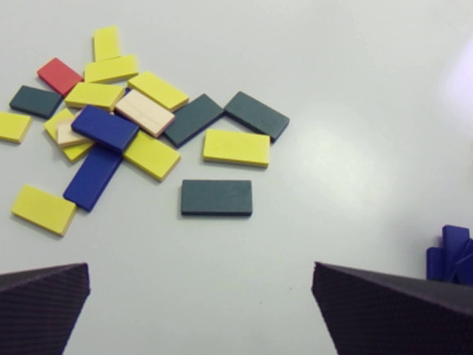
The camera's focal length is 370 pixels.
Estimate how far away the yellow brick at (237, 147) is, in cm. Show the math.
True span ≈ 4.2 cm
Edges: (203, 144), (269, 151)
Span in pixels = √((269 − 203)² + (151 − 144)²) = 66 px
Distance = focal length × true span ÷ span in pixels = 370 × 4.2 ÷ 66 = 23.5 cm
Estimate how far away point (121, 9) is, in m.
0.310
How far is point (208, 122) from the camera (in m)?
0.240
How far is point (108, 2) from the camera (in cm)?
31.6
